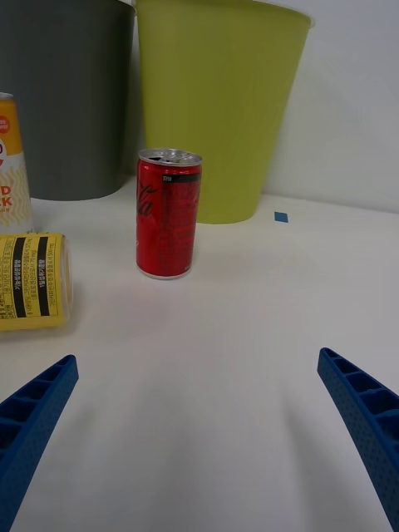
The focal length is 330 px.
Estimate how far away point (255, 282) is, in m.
0.309
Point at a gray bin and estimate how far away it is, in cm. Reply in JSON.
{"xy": [62, 91], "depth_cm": 36.3}
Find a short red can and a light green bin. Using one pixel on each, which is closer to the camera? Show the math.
Short red can: pixel (169, 214), depth ≈ 26.2 cm
Light green bin: pixel (218, 104), depth ≈ 34.1 cm
Comparison: 26.2 < 34.1
Answer: short red can
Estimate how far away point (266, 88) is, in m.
0.343
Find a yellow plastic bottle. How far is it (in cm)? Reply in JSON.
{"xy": [30, 279], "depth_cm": 19.0}
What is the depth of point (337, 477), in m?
0.159
